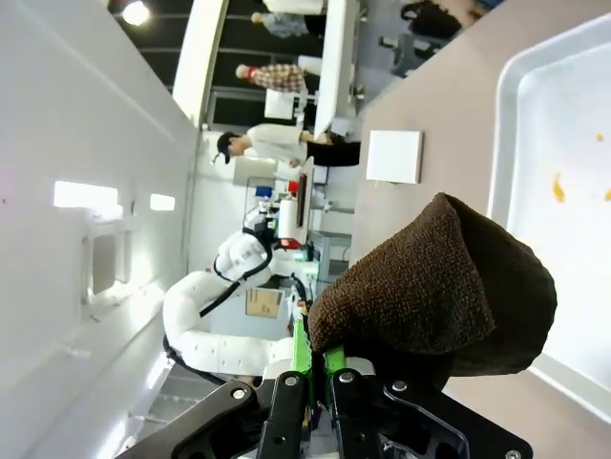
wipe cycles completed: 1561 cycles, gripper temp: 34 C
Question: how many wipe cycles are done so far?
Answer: 1561 wipe cycles are done.

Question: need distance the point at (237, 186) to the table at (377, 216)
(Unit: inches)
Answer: Around 212.1 inches, point to point.

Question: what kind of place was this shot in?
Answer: An indoor lab or workshop

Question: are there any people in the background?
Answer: Yes, a few

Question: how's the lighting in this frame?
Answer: It's bright indoor lighting, with some overhead lights blown out.

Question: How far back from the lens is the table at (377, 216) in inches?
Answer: It's about 36.4 inches away.

